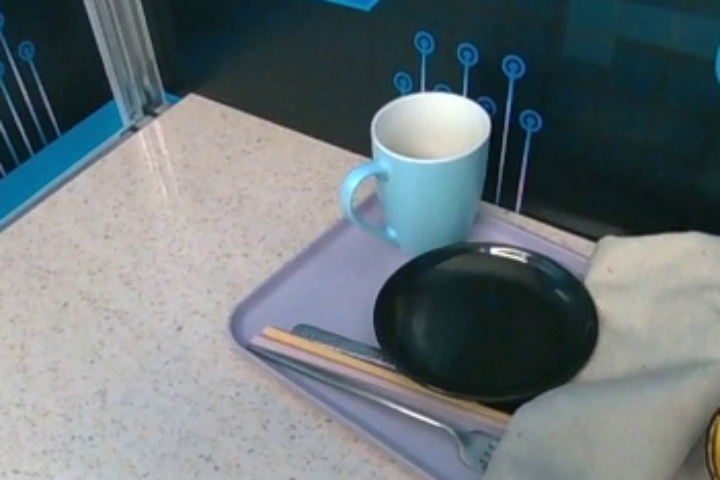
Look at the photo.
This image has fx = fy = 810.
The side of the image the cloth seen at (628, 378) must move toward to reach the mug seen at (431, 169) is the left.
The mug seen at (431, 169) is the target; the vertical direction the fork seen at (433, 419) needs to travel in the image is up.
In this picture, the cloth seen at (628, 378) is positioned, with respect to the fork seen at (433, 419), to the right.
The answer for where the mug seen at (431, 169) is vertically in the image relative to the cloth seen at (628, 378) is up.
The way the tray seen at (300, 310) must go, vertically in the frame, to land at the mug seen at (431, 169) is up.
